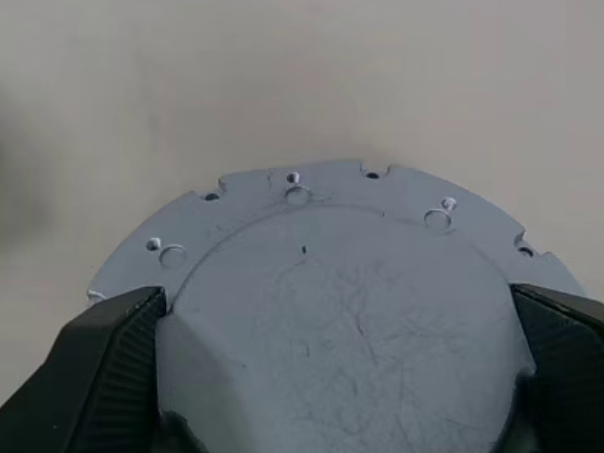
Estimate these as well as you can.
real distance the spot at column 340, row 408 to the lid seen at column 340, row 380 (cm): 0.4
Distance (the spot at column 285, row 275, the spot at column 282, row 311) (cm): 0.7
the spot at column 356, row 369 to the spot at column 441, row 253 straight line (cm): 2.6
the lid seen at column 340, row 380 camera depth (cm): 8.5
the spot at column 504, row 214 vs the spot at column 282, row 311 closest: spot at column 282, row 311
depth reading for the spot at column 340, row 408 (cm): 8.3
